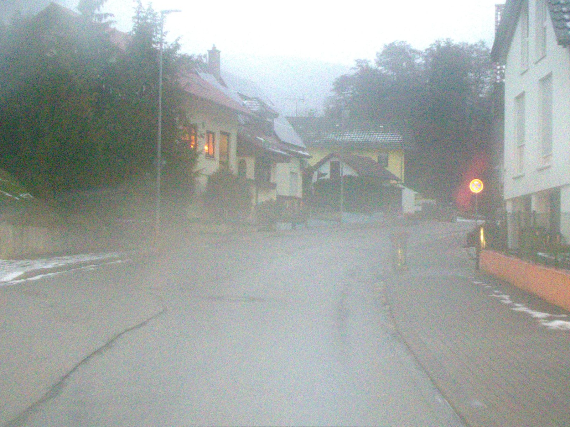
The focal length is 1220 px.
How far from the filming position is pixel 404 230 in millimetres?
28129

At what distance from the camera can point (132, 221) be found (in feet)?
139

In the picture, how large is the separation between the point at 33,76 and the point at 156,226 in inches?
424

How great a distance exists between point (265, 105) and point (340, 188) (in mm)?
8464

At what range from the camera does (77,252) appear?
102ft

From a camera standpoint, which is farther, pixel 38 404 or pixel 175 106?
pixel 175 106

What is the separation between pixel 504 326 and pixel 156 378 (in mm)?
5484

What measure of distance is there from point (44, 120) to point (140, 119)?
11750 millimetres

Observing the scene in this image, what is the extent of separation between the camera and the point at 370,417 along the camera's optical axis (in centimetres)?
859

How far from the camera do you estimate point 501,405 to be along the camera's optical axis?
29.9 feet

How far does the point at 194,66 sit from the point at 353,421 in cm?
3909

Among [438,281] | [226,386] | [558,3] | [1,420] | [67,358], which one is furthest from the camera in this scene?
[558,3]

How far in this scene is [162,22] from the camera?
46.1 meters

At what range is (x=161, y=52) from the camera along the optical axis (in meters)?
46.0

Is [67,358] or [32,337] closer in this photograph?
[67,358]

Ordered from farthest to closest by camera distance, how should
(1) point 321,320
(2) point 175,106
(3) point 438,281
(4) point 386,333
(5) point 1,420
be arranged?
(2) point 175,106, (3) point 438,281, (1) point 321,320, (4) point 386,333, (5) point 1,420

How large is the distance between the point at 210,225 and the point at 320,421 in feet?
150

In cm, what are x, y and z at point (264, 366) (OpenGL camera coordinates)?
(-18, -137, -1102)

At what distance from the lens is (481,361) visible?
11.4 metres

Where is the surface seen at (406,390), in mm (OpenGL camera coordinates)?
(991, -1439, -9989)

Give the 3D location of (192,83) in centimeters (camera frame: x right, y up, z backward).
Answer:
(-355, 498, -4685)

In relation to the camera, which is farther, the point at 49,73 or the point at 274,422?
the point at 49,73

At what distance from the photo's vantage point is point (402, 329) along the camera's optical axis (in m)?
14.7
